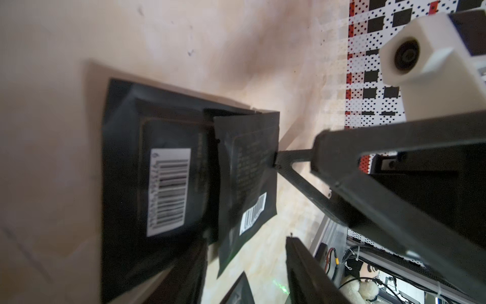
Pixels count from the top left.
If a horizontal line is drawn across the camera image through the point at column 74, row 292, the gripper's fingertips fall above it.
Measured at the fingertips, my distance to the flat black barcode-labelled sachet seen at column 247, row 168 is 1.7 in.
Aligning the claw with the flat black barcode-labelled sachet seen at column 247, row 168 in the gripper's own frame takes 0.1 in right and 1.1 in up.
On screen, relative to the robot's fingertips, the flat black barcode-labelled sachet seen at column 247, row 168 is higher.
